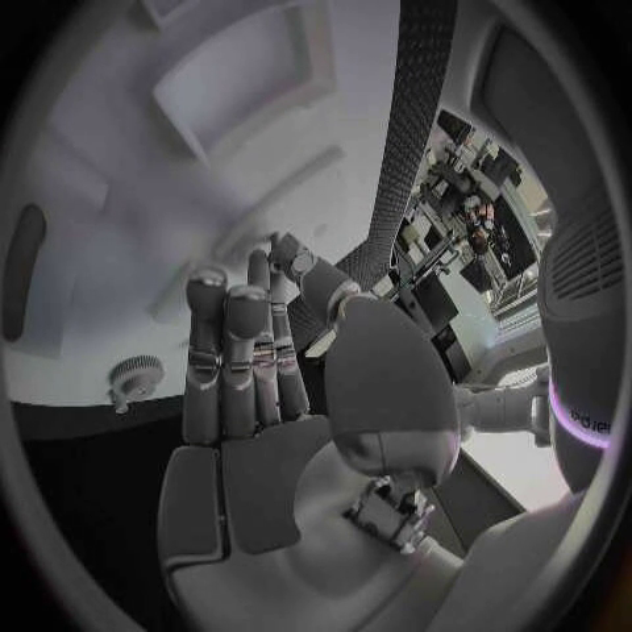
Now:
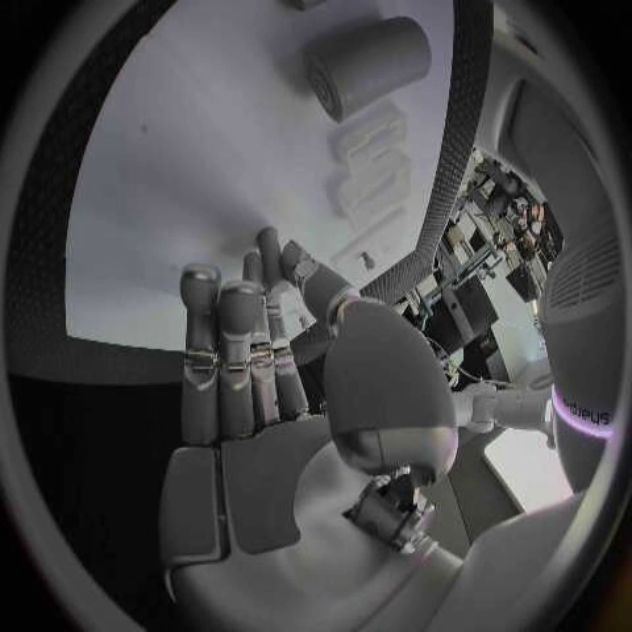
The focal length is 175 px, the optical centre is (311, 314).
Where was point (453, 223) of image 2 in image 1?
[407, 222]
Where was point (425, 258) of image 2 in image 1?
[381, 259]
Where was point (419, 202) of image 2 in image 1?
[368, 154]
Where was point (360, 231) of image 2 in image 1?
[256, 193]
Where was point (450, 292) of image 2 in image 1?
[408, 291]
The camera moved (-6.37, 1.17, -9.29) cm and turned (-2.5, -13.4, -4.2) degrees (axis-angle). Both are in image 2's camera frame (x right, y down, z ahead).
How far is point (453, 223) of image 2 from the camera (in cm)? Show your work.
In image 1: (407, 222)
Lens distortion: too large to triangulate
Depth ~ 99.3 cm
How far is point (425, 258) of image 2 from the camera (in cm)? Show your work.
In image 1: (381, 259)
Lens distortion: too large to triangulate
Depth ~ 42.5 cm
